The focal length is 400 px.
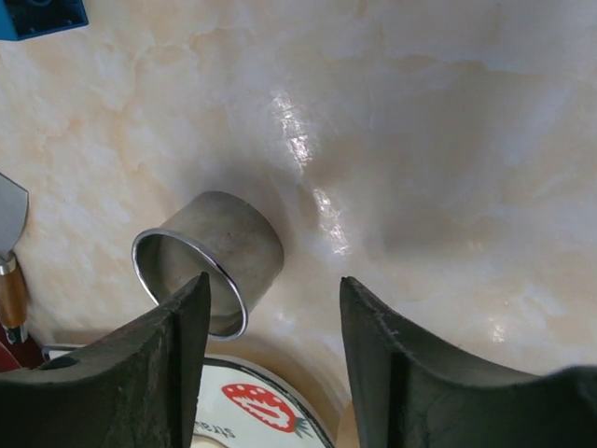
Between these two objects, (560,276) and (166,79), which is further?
(166,79)

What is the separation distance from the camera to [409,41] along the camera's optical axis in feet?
0.369

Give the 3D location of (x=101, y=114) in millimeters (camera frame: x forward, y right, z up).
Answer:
(188, -94, 52)

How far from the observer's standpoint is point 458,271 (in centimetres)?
14.6

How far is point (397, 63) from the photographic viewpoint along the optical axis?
0.384 feet

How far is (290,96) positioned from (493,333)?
11.5 cm

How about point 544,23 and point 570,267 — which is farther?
point 570,267

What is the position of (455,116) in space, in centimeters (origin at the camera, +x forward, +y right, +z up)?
(11.8, 4.5, 3.1)

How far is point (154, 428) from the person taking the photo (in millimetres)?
75

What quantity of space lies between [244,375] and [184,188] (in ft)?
0.420

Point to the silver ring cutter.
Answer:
(211,259)

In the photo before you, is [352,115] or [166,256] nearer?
[352,115]

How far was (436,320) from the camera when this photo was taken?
0.162 metres

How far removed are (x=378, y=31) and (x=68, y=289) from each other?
32.1 cm

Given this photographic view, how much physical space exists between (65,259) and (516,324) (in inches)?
11.68

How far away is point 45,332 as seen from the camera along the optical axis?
42.7cm

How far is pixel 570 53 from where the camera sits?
9.8 cm

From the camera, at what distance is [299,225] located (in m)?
0.168
